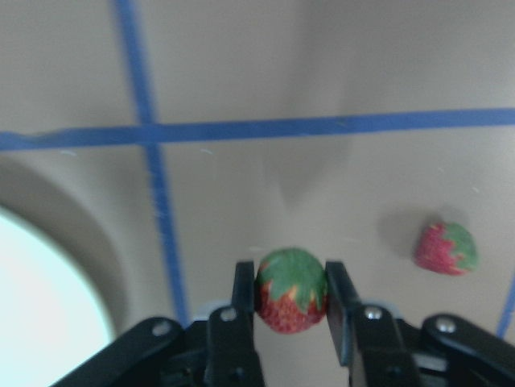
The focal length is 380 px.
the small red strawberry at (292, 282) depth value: 14.1 cm
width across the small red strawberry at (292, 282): 2.6 cm
